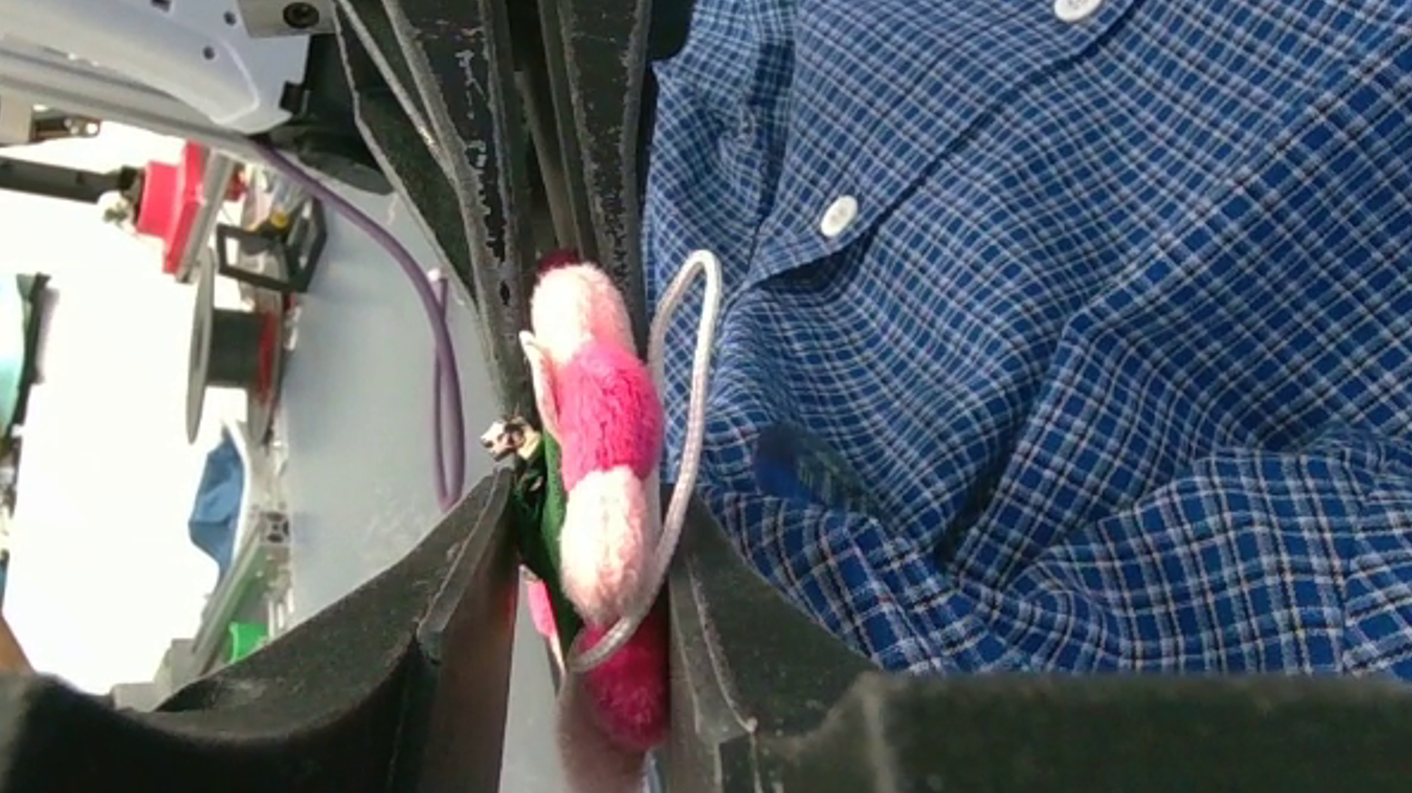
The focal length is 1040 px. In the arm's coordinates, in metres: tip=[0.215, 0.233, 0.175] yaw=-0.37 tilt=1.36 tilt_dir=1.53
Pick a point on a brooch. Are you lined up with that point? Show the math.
Brooch: pixel (601, 436)
Spot straight below the gripper: (1032, 556)
Offset right in the picture ~ 0.027 m (measured in the arm's xy plane; from this camera angle, the point appears left of the landing spot)
Offset up in the picture ~ 0.001 m
Picture right, in the arm's axes = (cos(yaw), sin(yaw)) = (cos(-0.37), sin(-0.37)) = (0.932, -0.362)
Picture up, in the arm's axes = (-sin(yaw), cos(yaw)) = (0.362, 0.932)
Move = offset right * picture right + offset up * picture up = 0.027 * (0.932, -0.362) + 0.001 * (0.362, 0.932) = (0.026, -0.009) m
Target = tip + move = (0.215, 0.233) + (0.026, -0.009) = (0.241, 0.224) m
Distance to move = sqrt(0.026**2 + (-0.009)**2) = 0.028 m
Lined up (within 0.02 m)? 0.028 >= 0.02, so no
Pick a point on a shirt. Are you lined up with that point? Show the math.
Shirt: pixel (1220, 282)
Spot straight below the gripper: (1032, 556)
Offset right in the picture ~ 0.035 m
Offset up in the picture ~ 0.050 m
Picture right, in the arm's axes = (cos(yaw), sin(yaw)) = (cos(-0.37), sin(-0.37)) = (0.932, -0.362)
Picture up, in the arm's axes = (-sin(yaw), cos(yaw)) = (0.362, 0.932)
Move = offset right * picture right + offset up * picture up = 0.035 * (0.932, -0.362) + 0.050 * (0.362, 0.932) = (0.051, 0.034) m
Target = tip + move = (0.215, 0.233) + (0.051, 0.034) = (0.266, 0.267) m
Distance to move = sqrt(0.051**2 + 0.034**2) = 0.061 m
Lined up (within 0.02 m)? 0.061 >= 0.02, so no
